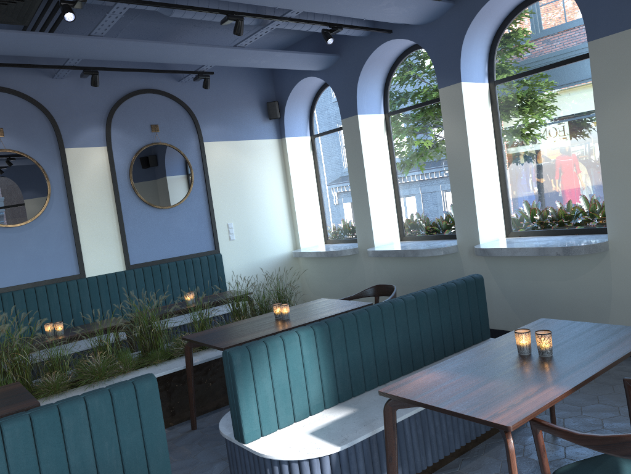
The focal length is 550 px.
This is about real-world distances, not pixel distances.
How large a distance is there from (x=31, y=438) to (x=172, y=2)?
3.96 meters

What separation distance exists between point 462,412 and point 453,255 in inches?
156

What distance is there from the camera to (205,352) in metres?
4.87

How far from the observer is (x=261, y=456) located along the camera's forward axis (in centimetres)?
276

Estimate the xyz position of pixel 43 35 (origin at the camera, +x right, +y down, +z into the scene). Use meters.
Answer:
(-2.42, -1.79, 4.85)

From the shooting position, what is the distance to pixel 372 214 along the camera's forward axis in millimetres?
6968

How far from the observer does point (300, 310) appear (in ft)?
15.5

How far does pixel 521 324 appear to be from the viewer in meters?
5.47

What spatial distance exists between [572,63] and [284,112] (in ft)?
13.4

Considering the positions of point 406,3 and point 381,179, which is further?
point 381,179

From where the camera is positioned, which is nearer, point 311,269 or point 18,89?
point 18,89

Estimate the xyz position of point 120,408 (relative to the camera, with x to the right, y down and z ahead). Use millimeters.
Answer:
(-888, 779, 2488)

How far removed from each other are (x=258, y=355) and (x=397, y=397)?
0.83 meters

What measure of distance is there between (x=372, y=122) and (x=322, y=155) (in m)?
1.45

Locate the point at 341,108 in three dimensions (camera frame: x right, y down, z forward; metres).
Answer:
(0.34, -1.66, 7.09)

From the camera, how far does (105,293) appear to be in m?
6.52

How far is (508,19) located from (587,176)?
181 cm

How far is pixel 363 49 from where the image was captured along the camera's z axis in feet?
21.7

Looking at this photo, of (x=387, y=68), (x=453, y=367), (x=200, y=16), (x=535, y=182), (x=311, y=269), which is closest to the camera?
(x=453, y=367)

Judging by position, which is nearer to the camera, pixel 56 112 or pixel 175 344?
pixel 175 344

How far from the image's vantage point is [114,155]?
672cm

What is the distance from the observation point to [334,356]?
326 centimetres

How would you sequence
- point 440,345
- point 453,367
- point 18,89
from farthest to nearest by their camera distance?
1. point 18,89
2. point 440,345
3. point 453,367
